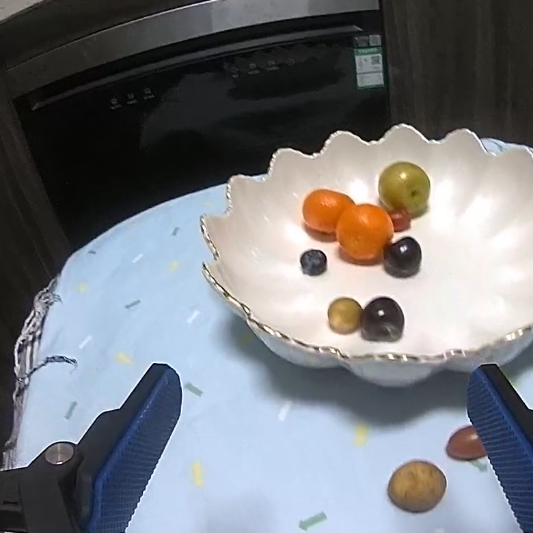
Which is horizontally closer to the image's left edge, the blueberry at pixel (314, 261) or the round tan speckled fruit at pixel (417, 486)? the blueberry
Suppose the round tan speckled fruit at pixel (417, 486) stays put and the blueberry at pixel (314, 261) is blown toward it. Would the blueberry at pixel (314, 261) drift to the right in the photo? yes
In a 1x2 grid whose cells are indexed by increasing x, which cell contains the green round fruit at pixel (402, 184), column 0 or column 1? column 1
